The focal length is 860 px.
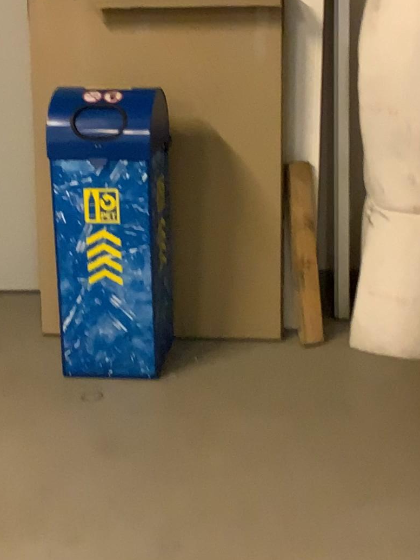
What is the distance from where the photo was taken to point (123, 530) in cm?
247

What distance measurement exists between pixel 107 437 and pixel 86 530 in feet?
1.63

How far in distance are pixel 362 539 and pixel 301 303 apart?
1294mm

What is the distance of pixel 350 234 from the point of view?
3488 mm

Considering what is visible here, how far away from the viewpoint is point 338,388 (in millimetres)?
3206

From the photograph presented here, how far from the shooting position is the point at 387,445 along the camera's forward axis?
2841 mm

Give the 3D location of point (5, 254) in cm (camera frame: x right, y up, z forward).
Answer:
(-96, 12, 413)

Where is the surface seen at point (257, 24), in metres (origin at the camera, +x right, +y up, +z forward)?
(0.18, 0.99, 3.26)

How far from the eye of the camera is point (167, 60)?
3.37 metres

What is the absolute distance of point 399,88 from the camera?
312 centimetres

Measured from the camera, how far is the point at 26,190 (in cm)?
401

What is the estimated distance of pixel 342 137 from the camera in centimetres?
346

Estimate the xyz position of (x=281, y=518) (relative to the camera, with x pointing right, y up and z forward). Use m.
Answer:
(0.20, -0.66, 2.50)

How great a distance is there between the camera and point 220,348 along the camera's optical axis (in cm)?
356
